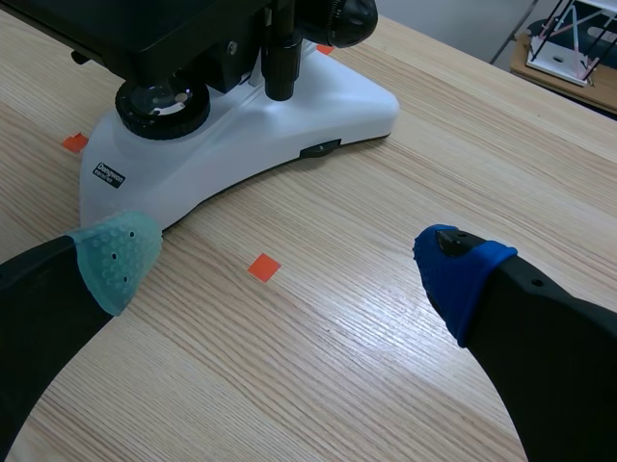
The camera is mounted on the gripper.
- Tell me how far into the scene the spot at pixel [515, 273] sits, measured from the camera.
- around 86 millimeters
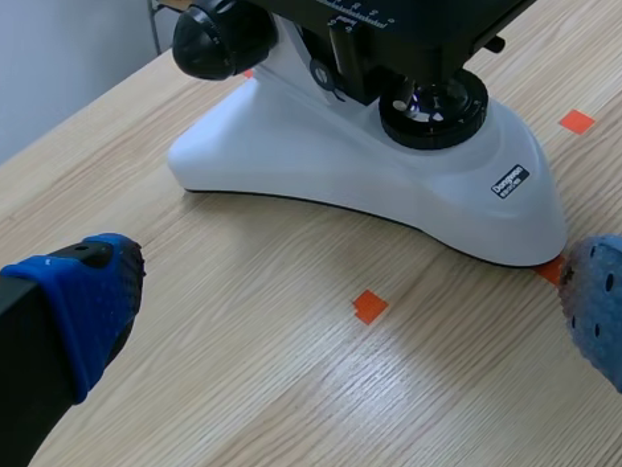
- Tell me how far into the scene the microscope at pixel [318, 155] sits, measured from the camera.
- around 354 millimeters
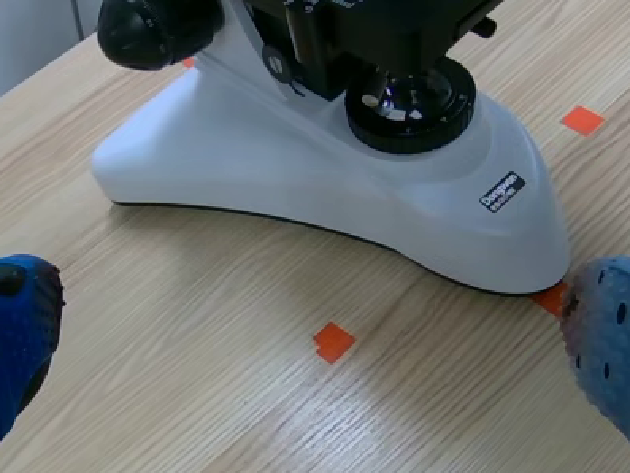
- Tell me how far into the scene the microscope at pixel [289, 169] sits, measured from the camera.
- around 350 millimeters
